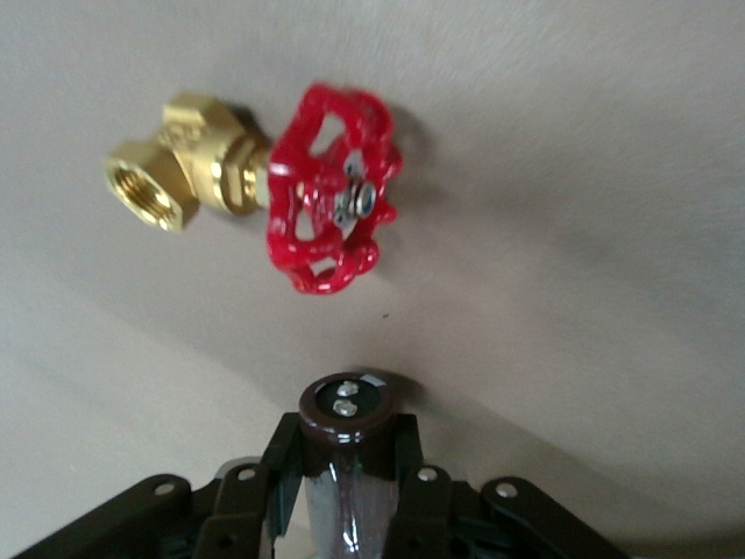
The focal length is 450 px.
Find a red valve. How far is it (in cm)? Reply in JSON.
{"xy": [338, 185], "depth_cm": 9.5}
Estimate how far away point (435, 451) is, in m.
0.17
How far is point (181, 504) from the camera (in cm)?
10.7
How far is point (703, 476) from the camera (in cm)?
13.8
